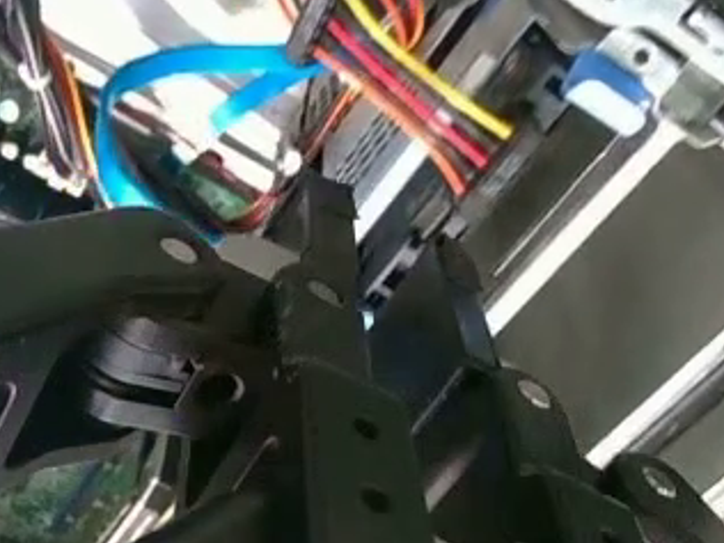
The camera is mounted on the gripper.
How far into the scene is the point at (466, 202), counting from the camera? (Unit: inches) Just the number. 8
From the camera, how far is the point at (298, 44)? (Unit: inches) Just the number. 7
Taking 16 inches as the threshold, is the point at (580, 129) beyond it from the camera? Return a boolean. False
Give the depth of the point at (505, 216) relative to the camera. (Unit: inches) Just the number. 8
So how far away from us is the point at (521, 491) in this picture? (Unit: inches) Just the number. 4
Does the point at (205, 280) appear closer to the camera than the point at (612, 438) in this picture? Return a boolean. True
